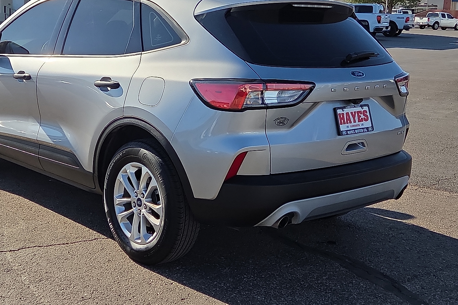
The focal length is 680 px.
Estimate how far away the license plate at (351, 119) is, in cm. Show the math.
Edge pixels: (337, 122), (371, 117)
Physical span: about 19.3 cm
Apparent span = sqrt((371 - 337)^2 + (122 - 117)^2) = 34 px
Distance = focal length * physical span / apparent span = 680 * 19.3 / 34 = 386.0 cm
